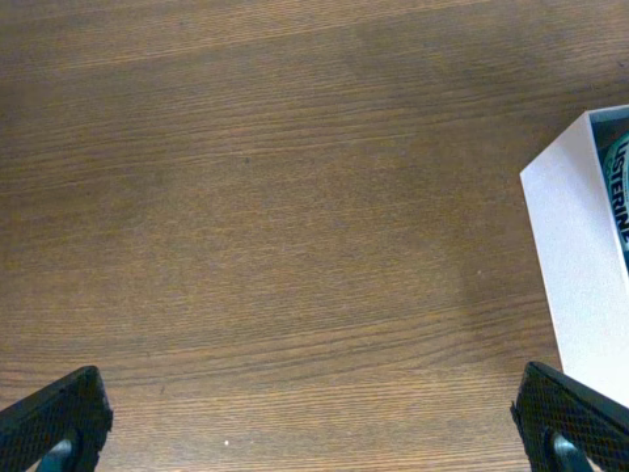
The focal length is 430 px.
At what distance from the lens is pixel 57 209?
34.9cm

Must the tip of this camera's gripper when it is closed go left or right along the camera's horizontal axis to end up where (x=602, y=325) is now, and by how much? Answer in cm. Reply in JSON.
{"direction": "right", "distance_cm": 15.5}

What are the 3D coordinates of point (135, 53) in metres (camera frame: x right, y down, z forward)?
(-0.157, -0.161, 0.372)

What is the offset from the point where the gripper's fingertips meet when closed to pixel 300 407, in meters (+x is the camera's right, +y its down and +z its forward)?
(-0.009, 0.085, 0.200)

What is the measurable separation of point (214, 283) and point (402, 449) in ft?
0.576

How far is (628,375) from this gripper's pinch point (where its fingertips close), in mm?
195

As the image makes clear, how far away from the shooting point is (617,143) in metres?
0.220

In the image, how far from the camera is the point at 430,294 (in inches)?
11.83

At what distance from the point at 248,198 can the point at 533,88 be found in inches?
9.26

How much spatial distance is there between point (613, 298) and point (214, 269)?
253mm

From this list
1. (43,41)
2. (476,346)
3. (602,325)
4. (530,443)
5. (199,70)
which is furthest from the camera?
(43,41)

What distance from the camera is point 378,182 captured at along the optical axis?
0.322m

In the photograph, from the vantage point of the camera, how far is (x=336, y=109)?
339 millimetres

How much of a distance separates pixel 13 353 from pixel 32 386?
31mm

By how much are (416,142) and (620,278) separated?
0.549 ft

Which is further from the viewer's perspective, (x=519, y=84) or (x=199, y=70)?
(x=199, y=70)

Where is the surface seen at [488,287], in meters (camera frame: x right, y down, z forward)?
(0.121, 0.036, 0.297)

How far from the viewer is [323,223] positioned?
32.0 centimetres

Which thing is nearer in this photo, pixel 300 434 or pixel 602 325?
pixel 602 325

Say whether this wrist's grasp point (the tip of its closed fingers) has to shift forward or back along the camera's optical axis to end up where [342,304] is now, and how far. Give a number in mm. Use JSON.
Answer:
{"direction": "forward", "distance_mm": 211}

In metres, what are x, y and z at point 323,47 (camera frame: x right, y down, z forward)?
(0.007, -0.156, 0.352)

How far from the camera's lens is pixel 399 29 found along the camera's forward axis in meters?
0.347

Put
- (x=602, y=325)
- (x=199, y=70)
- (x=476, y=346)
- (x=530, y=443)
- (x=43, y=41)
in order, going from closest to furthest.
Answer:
1. (x=530, y=443)
2. (x=602, y=325)
3. (x=476, y=346)
4. (x=199, y=70)
5. (x=43, y=41)

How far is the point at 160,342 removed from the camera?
316mm

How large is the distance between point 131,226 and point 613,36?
15.92 inches

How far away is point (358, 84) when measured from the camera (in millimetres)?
341

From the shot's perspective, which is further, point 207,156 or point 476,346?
point 207,156
